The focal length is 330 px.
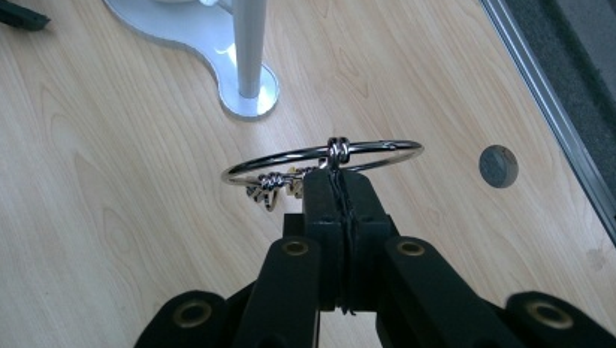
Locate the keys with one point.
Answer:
(272,191)

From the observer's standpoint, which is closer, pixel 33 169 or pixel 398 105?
pixel 33 169

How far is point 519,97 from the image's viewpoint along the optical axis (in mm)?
378

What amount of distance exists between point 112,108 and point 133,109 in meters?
0.018

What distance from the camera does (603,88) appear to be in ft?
3.682

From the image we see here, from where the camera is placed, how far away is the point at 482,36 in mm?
378

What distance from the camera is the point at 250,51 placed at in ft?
0.734

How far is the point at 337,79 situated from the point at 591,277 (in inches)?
14.26

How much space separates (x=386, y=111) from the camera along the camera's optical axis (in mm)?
348

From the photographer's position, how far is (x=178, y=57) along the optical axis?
12.50 inches

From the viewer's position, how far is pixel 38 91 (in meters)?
0.291

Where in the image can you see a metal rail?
[547,108]

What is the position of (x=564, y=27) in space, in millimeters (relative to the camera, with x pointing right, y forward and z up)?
(888, 1128, 508)

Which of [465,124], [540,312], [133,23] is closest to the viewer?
[540,312]

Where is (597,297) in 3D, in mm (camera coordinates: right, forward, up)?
(325, 366, -139)

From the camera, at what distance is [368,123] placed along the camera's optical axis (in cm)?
34.3

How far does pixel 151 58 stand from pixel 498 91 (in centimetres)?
37.7

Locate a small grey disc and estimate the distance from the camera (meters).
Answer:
(500, 165), 0.373 meters

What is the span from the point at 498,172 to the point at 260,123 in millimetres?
272

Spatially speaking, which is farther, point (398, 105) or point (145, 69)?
point (398, 105)

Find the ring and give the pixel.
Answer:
(287, 157)
